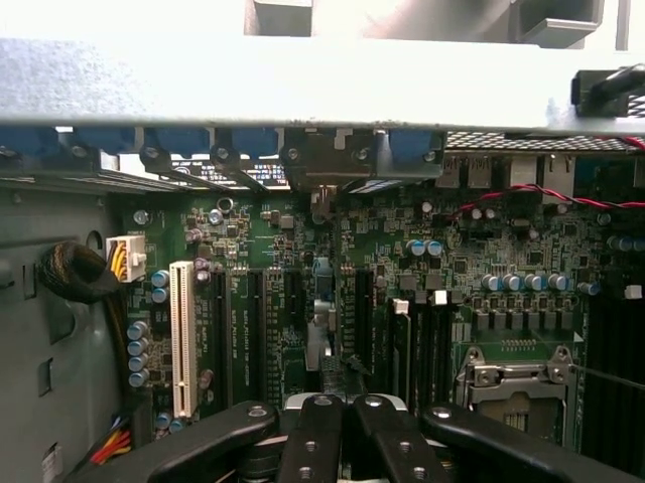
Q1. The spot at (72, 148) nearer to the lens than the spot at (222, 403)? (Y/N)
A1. Y

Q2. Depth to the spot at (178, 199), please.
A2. 22.2 centimeters

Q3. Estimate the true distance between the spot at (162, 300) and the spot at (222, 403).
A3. 7.0 centimeters

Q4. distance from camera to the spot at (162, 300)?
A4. 22.1 centimeters

